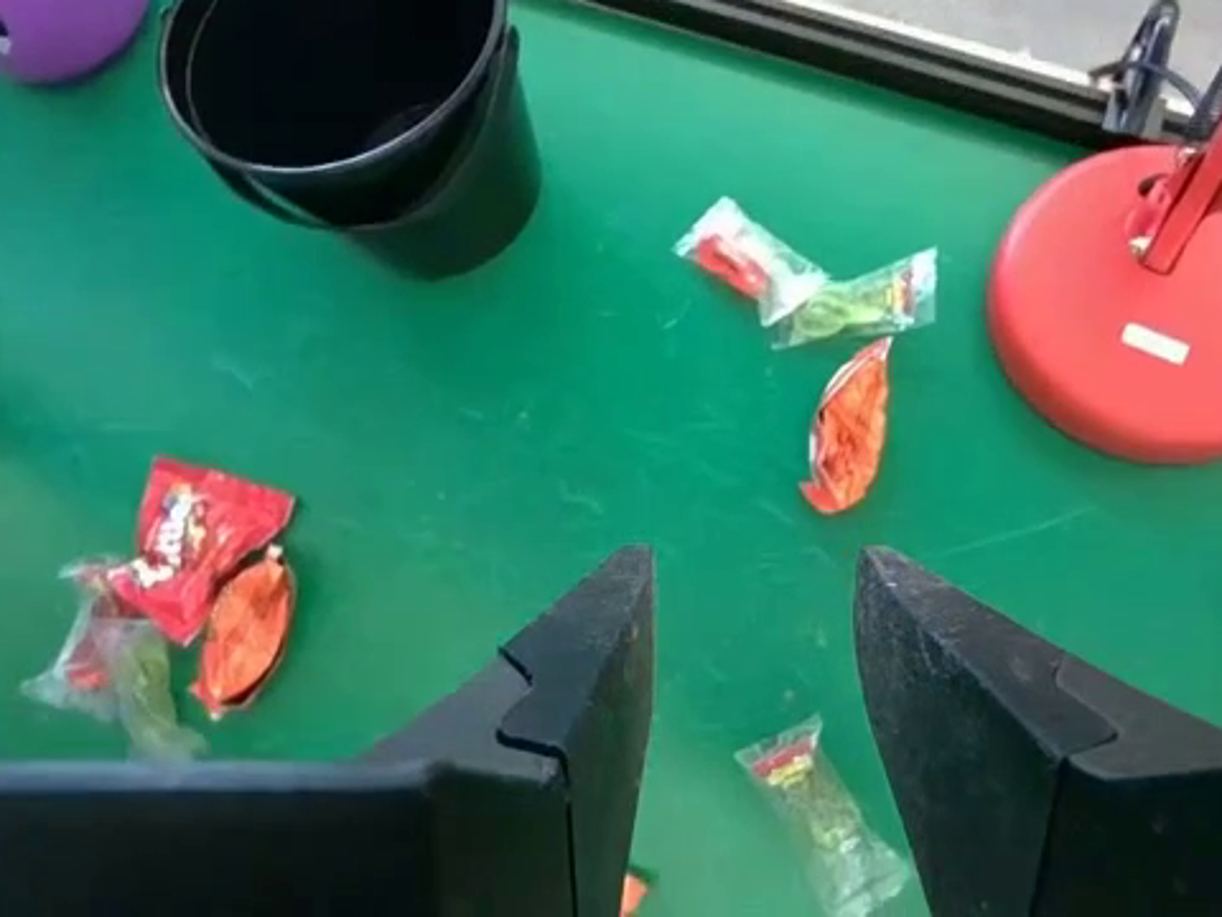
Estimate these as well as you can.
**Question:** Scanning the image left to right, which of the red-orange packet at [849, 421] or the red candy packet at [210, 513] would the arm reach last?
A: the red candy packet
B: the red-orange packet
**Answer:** B

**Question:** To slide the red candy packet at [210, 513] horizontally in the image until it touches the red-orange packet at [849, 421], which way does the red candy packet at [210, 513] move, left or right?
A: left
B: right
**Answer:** B

